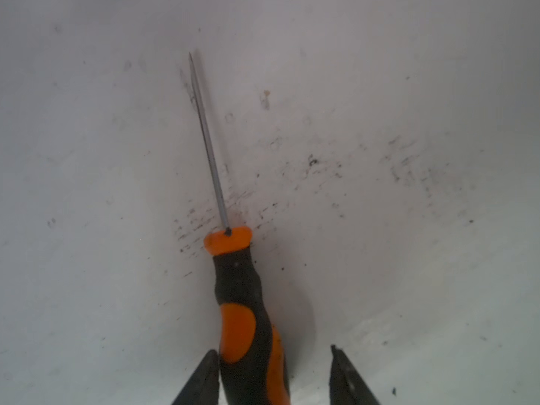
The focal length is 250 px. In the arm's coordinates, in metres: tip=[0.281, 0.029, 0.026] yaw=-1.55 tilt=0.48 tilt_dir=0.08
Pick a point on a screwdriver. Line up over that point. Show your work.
Screwdriver: pixel (248, 309)
Where the gripper would land: (273, 362)
Error right in the image ≈ -0.010 m
Error up in the image ≈ 0.018 m
Image right, in the arm's axes = (cos(yaw), sin(yaw)) = (cos(-1.55), sin(-1.55)) = (0.021, -1.000)
Image up, in the arm's axes = (-sin(yaw), cos(yaw)) = (1.000, 0.021)
Move = error right × image right + error up × image up = -0.010 × (0.021, -1.000) + 0.018 × (1.000, 0.021) = (0.018, 0.010) m
Goal = tip + move = (0.281, 0.029) + (0.018, 0.010) = (0.299, 0.039) m
Length of the move = √(0.018² + 0.010²) = 0.021 m
Already lined up (within 0.02 m)? 0.021 ≥ 0.02, so no
